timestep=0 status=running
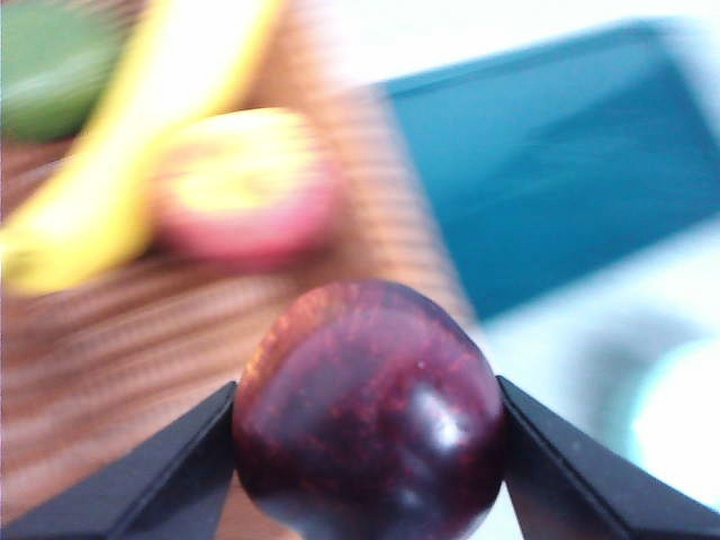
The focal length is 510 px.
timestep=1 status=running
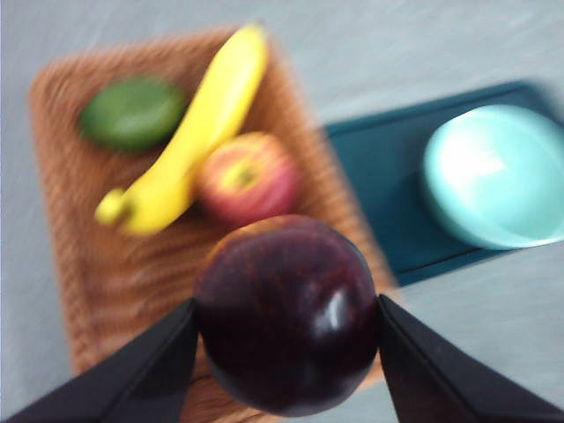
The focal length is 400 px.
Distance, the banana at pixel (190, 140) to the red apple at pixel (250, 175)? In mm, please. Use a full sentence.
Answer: Measured in 3D, the distance from the banana at pixel (190, 140) to the red apple at pixel (250, 175) is 60 millimetres.
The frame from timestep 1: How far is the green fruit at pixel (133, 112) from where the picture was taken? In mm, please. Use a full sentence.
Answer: The green fruit at pixel (133, 112) lies at roughly 300 millimetres from the camera.
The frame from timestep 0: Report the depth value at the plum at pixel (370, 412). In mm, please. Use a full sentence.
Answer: The image puts the plum at pixel (370, 412) at a depth of 95 millimetres.
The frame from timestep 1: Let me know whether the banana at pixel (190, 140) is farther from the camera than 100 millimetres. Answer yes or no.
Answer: yes
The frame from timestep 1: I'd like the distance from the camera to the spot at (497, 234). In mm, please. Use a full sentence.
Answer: Measured from the camera, the spot at (497, 234) is 312 millimetres away.
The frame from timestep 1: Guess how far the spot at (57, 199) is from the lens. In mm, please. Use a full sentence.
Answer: Relative to the camera, the spot at (57, 199) sits at a depth of 269 millimetres.
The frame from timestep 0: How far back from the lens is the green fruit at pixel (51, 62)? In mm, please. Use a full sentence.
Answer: Judging by eye, the green fruit at pixel (51, 62) is 209 millimetres from the camera.
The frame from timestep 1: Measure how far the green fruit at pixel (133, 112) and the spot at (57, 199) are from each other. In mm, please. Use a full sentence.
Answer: The green fruit at pixel (133, 112) and the spot at (57, 199) are 83 millimetres apart.
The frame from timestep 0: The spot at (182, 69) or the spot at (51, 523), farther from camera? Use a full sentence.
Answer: Looking at the spot at (182, 69) and the spot at (51, 523), the one further back is the spot at (182, 69).
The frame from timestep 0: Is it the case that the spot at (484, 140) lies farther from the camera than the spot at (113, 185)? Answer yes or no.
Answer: yes
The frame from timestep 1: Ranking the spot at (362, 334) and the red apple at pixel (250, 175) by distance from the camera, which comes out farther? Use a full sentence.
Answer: Checking the spot at (362, 334) against the red apple at pixel (250, 175), the farther from the camera turns out to be the red apple at pixel (250, 175).
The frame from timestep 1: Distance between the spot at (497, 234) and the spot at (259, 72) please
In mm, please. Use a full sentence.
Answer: Going straight from the spot at (497, 234) to the spot at (259, 72) covers 225 millimetres.
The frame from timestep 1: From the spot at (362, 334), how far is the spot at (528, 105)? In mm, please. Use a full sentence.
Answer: The direct distance between the spot at (362, 334) and the spot at (528, 105) works out to 412 millimetres.
